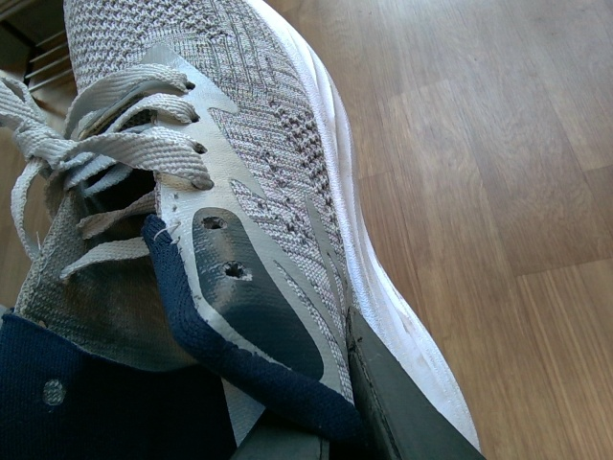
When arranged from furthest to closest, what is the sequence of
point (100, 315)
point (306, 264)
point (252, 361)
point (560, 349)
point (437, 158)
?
point (437, 158)
point (560, 349)
point (100, 315)
point (306, 264)
point (252, 361)

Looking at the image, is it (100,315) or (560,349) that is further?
(560,349)

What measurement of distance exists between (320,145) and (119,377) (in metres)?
0.093

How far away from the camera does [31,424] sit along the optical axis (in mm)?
85

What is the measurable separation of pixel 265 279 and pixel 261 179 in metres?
0.033

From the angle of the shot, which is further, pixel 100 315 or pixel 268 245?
pixel 100 315

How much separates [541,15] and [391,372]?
744 mm

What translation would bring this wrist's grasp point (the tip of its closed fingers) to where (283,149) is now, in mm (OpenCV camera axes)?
(-14, -47, 11)

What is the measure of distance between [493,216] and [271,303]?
546 mm

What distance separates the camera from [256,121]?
110mm

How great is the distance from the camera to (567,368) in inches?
17.24

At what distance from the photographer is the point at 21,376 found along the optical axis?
0.083m

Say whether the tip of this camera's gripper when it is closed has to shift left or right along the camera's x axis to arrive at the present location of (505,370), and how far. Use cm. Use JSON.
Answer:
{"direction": "right", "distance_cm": 23.3}

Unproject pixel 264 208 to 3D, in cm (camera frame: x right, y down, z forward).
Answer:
(-0.9, -0.6, 8.4)

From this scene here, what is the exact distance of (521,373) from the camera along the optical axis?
1.484 feet

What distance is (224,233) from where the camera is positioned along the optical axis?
7.1 centimetres

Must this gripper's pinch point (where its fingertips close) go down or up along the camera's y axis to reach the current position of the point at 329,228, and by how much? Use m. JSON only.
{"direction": "up", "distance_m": 0.024}

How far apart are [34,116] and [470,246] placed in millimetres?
527

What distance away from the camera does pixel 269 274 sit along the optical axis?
0.069 m

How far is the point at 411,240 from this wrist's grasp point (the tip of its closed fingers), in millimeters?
477

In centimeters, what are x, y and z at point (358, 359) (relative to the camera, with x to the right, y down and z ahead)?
(1.0, 2.5, 7.5)

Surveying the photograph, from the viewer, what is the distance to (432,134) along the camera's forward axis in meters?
0.597

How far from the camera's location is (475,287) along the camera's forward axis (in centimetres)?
50.4

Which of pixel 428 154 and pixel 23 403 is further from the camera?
pixel 428 154

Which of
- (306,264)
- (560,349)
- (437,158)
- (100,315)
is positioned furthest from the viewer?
(437,158)

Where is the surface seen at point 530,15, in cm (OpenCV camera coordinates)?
(36.1, -35.3, 61.0)

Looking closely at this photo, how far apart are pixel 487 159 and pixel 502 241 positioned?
0.413 ft
